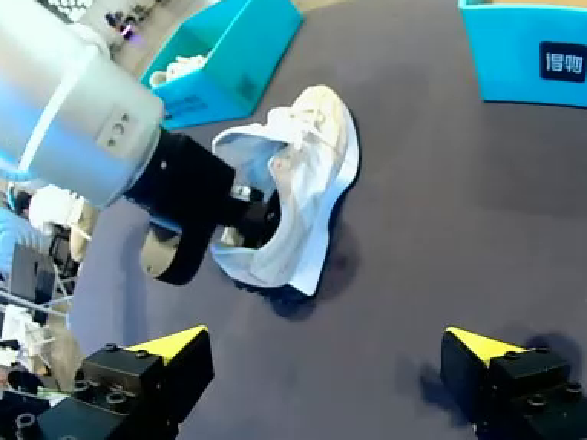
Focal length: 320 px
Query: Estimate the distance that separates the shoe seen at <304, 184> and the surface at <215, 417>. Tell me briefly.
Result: approx 338 mm
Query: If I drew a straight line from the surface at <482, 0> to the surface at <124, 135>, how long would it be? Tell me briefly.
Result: The distance is about 472 mm.
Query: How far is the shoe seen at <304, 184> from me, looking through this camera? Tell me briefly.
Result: 342 mm or so.
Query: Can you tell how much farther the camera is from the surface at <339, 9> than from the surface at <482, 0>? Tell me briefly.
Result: 269 mm farther.
